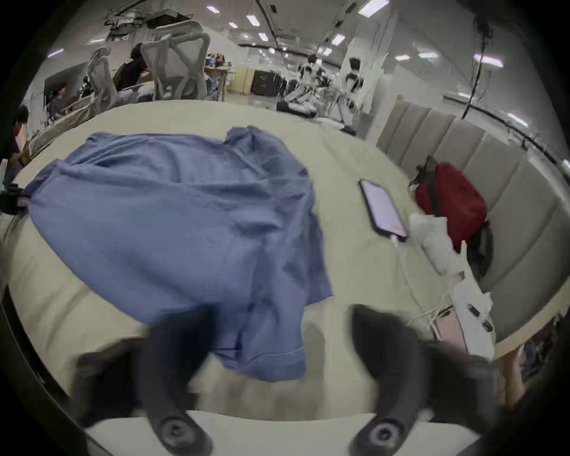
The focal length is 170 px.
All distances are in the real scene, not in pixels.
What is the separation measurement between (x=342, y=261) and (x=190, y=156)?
27.2 cm

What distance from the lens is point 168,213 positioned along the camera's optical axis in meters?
0.142

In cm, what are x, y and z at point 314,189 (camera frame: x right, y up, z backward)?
(4.8, 6.2, -26.5)

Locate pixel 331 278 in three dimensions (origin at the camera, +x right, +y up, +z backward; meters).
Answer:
(0.046, -0.050, -0.159)

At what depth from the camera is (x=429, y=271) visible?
8.24 inches

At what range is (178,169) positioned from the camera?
0.200m

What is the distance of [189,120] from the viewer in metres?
0.399

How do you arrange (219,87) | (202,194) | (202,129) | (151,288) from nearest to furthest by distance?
(151,288), (202,194), (202,129), (219,87)

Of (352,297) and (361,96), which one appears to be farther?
(361,96)

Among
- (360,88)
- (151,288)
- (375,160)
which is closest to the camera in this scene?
(151,288)

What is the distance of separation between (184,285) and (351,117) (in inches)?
121.89

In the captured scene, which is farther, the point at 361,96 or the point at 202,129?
the point at 361,96

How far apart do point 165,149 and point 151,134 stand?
0.132 m

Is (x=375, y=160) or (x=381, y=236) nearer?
(x=381, y=236)

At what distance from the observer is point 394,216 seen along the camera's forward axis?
0.274 meters

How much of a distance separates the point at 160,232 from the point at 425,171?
586 millimetres

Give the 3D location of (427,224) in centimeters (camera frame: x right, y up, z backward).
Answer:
(26.9, 0.7, -24.6)

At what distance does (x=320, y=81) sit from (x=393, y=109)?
7.625 ft

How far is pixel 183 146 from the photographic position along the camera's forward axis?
24.6 cm

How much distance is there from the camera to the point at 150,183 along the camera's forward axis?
156 mm

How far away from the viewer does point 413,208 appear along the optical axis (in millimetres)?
350

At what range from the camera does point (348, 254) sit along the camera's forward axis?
18.8 cm

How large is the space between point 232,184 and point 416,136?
0.791 meters
